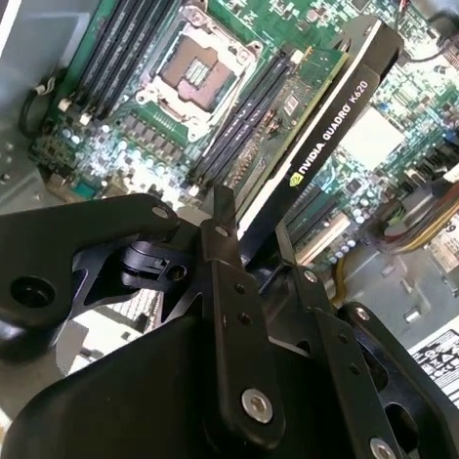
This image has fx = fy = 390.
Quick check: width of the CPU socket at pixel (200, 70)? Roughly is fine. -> 8 cm
